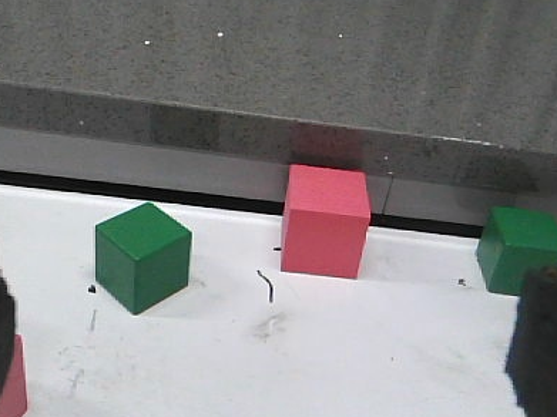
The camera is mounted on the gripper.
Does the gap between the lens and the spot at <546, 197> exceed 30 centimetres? Yes.
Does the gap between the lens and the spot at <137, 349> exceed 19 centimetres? Yes.
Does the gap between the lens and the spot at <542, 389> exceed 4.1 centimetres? Yes.
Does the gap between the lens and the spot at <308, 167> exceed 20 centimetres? Yes.
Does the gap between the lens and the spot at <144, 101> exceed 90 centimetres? No.
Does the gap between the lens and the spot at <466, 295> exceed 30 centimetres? Yes.
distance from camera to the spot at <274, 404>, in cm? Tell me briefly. About 44.0 centimetres from the camera.
